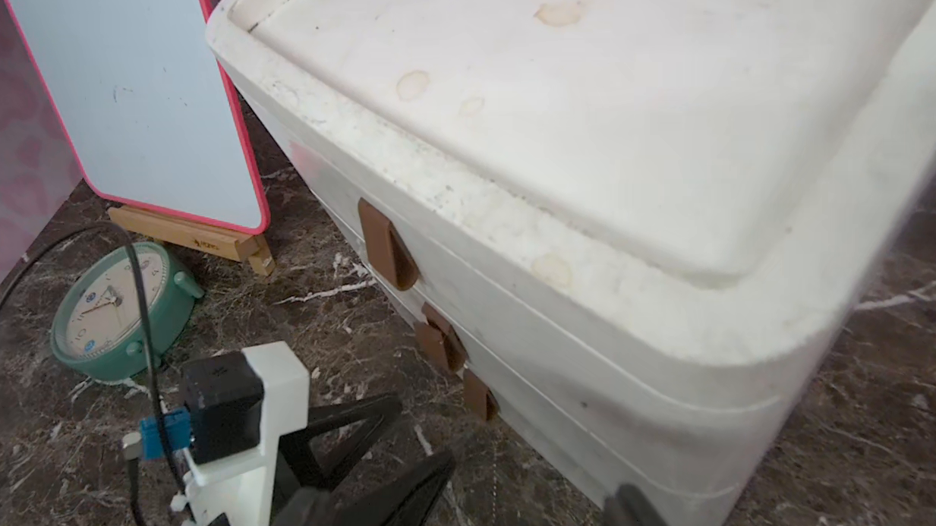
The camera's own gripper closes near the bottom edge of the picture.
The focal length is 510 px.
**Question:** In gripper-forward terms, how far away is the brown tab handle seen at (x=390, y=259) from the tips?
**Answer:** 10.9cm.

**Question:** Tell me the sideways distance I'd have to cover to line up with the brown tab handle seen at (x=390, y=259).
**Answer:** That's 2.8cm to the left.

